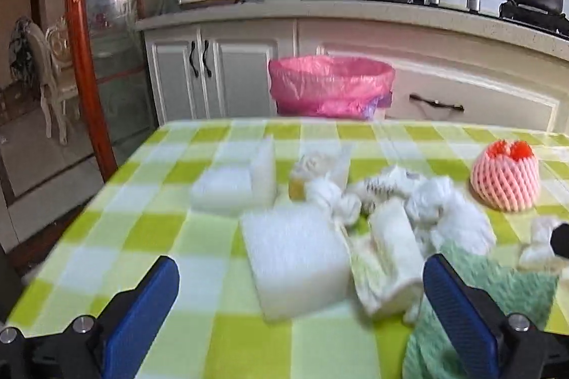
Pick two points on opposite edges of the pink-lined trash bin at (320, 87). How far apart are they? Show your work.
Physical size ≈ 22.1 cm
Edge pixels: (271, 83), (392, 90)
Size in pixels = sqrt((392 - 271)^2 + (90 - 83)^2) = 121 px
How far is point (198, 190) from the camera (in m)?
0.299
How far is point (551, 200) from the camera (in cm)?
30.2
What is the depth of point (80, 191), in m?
1.406
